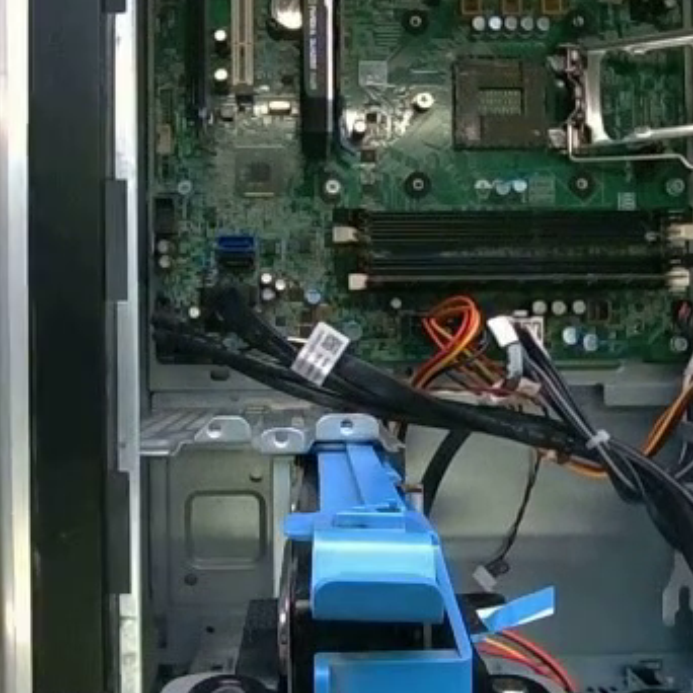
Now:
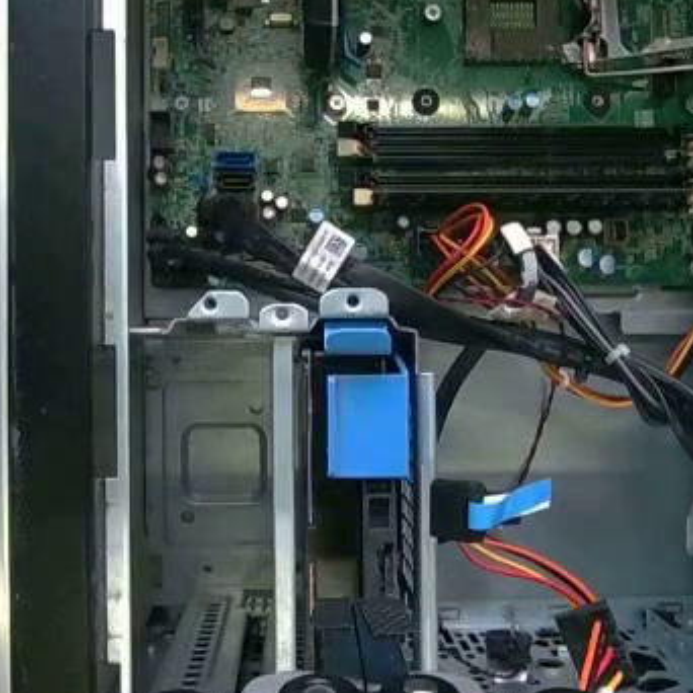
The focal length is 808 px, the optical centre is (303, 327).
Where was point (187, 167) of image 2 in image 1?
[189, 248]
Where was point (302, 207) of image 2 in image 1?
[300, 287]
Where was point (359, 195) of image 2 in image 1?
[354, 280]
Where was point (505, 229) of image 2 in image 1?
[492, 323]
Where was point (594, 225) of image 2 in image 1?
[578, 306]
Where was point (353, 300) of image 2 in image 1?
[347, 424]
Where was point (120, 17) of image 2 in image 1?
[131, 166]
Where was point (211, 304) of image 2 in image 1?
[216, 428]
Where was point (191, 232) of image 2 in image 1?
[194, 312]
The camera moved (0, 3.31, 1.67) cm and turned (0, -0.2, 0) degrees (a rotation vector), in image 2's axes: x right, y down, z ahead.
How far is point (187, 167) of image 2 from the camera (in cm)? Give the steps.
In image 1: (189, 248)
Lens distortion: small
Corrected for the turn = (189, 248) rotated by (0, 0.2, 0) degrees = (192, 248)
Disparity in y = 248 - 167 = 81 px
Pixels from centre = 248 - 327 = -79 px
Depth = (focal length × move down - pixels from centre × move ahead) / disparity = (808 × 3.31 - (-79) × 1.67) / 81 = (2674.48 - (-131.93)) / 81 = 2806.41 / 81 = 34.6 cm
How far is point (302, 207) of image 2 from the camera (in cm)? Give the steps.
In image 1: (300, 287)
Lens distortion: small
Corrected for the turn = (300, 287) rotated by (0, 0.2, 0) degrees = (303, 287)
Disparity in y = 287 - 207 = 80 px
Pixels from centre = 287 - 327 = -40 px
Depth = (focal length × move down - pixels from centre × move ahead) / disparity = (808 × 3.31 - (-40) × 1.67) / 80 = (2674.48 - (-66.8)) / 80 = 2741.28 / 80 = 34.3 cm
